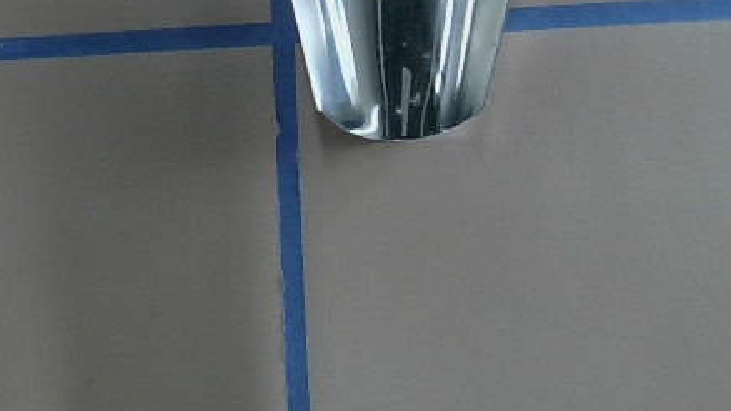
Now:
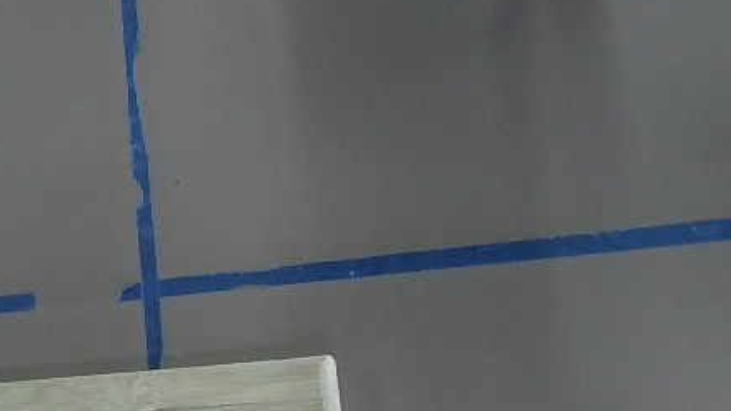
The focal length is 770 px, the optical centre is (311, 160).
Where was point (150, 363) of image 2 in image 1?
out of view
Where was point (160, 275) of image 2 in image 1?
out of view
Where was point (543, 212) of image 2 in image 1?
out of view
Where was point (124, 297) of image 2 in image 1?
out of view
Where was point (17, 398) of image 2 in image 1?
out of view
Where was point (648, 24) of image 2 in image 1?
out of view
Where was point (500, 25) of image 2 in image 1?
out of view
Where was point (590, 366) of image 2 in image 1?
out of view
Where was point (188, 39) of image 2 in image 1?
out of view
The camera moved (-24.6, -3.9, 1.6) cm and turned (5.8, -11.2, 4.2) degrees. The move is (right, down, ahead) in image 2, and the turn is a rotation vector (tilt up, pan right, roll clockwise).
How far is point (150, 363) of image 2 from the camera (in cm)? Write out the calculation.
Same point in image 1: out of view, so can't triangulate
Depth by eye ≈ 41.9 cm
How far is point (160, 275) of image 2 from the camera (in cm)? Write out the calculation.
Same point in image 1: out of view, so can't triangulate
Depth by eye ≈ 42.2 cm
